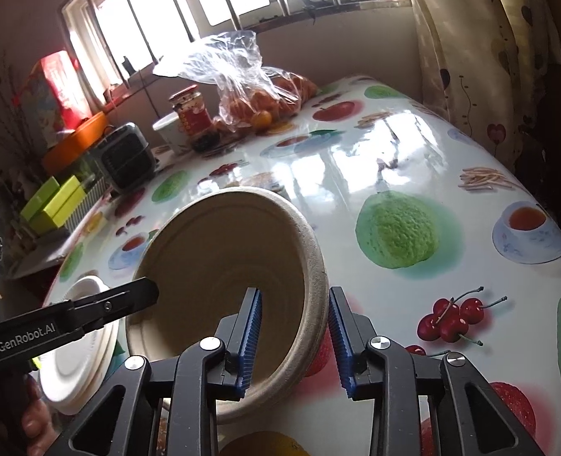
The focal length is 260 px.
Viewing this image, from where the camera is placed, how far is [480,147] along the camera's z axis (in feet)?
0.754

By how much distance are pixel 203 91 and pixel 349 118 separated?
0.507 metres

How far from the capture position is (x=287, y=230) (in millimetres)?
130

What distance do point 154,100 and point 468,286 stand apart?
89.3cm

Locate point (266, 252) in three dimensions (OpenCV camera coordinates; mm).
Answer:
(-8, 15, 154)

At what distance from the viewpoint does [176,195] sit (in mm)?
387

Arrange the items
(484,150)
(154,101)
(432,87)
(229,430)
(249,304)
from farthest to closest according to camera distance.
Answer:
(154,101) → (432,87) → (484,150) → (229,430) → (249,304)

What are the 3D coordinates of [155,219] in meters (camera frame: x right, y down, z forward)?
(-0.190, -0.013, 0.357)

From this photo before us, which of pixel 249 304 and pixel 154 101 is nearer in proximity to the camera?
pixel 249 304

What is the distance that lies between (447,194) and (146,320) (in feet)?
0.874

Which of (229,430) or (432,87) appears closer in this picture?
(229,430)

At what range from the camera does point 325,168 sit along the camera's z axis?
30.0cm

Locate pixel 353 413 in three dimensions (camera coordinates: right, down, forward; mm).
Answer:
(41, 107, 115)

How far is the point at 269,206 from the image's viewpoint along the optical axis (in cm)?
13.8

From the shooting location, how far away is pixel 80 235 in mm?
455

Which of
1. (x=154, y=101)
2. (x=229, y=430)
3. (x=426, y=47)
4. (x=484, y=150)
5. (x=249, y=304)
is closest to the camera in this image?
(x=249, y=304)

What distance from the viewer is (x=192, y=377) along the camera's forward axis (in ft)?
0.203

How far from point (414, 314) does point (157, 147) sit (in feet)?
2.596

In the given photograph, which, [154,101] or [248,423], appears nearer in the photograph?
[248,423]

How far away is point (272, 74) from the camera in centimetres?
47.1

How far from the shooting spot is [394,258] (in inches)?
7.10

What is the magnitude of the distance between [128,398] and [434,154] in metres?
0.318

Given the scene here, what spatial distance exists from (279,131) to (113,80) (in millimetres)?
739
